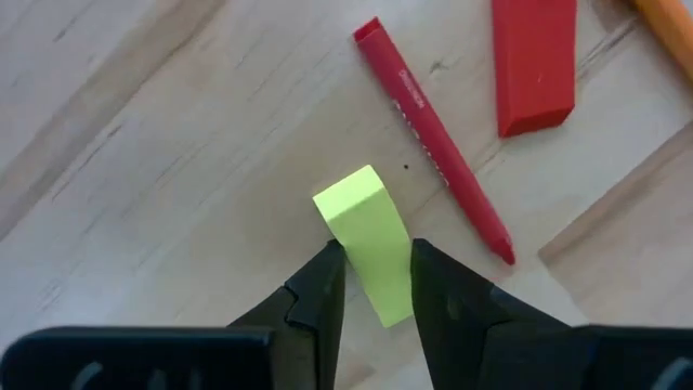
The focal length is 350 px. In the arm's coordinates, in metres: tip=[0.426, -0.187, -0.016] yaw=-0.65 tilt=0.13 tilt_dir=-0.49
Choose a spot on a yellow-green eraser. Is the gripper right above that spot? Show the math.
Yellow-green eraser: pixel (366, 234)
Where the gripper would land: (381, 259)
Gap right in the picture ≈ -0.007 m
Gap up in the picture ≈ 0.016 m
Picture right, in the arm's axes = (cos(yaw), sin(yaw)) = (cos(-0.65), sin(-0.65)) = (0.796, -0.605)
Picture up, in the arm's axes = (-sin(yaw), cos(yaw)) = (0.605, 0.796)
Move = gap right · picture right + gap up · picture up = -0.007 · (0.796, -0.605) + 0.016 · (0.605, 0.796) = (0.004, 0.017) m
Target = tip + move = (0.426, -0.187) + (0.004, 0.017) = (0.430, -0.170) m
Distance to move = √(0.004² + 0.017²) = 0.017 m
Lined up (within 0.02 m)? 0.017 < 0.02, so yes
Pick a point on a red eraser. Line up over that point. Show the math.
Red eraser: pixel (533, 65)
Where the gripper would land: (381, 259)
Gap right in the picture ≈ 0.035 m
Gap up in the picture ≈ 0.057 m
Picture right, in the arm's axes = (cos(yaw), sin(yaw)) = (cos(-0.65), sin(-0.65)) = (0.796, -0.605)
Picture up, in the arm's axes = (-sin(yaw), cos(yaw)) = (0.605, 0.796)
Move = gap right · picture right + gap up · picture up = 0.035 · (0.796, -0.605) + 0.057 · (0.605, 0.796) = (0.062, 0.024) m
Target = tip + move = (0.426, -0.187) + (0.062, 0.024) = (0.488, -0.163) m
Distance to move = √(0.062² + 0.024²) = 0.066 m
Lined up already (within 0.02 m)? 0.066 ≥ 0.02, so no
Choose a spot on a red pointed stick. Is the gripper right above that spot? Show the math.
Red pointed stick: pixel (434, 141)
Where the gripper would land: (381, 259)
Gap right in the picture ≈ 0.011 m
Gap up in the picture ≈ 0.038 m
Picture right, in the arm's axes = (cos(yaw), sin(yaw)) = (cos(-0.65), sin(-0.65)) = (0.796, -0.605)
Picture up, in the arm's axes = (-sin(yaw), cos(yaw)) = (0.605, 0.796)
Move = gap right · picture right + gap up · picture up = 0.011 · (0.796, -0.605) + 0.038 · (0.605, 0.796) = (0.032, 0.024) m
Target = tip + move = (0.426, -0.187) + (0.032, 0.024) = (0.458, -0.163) m
Distance to move = √(0.032² + 0.024²) = 0.040 m
Lined up (within 0.02 m)? 0.040 ≥ 0.02, so no
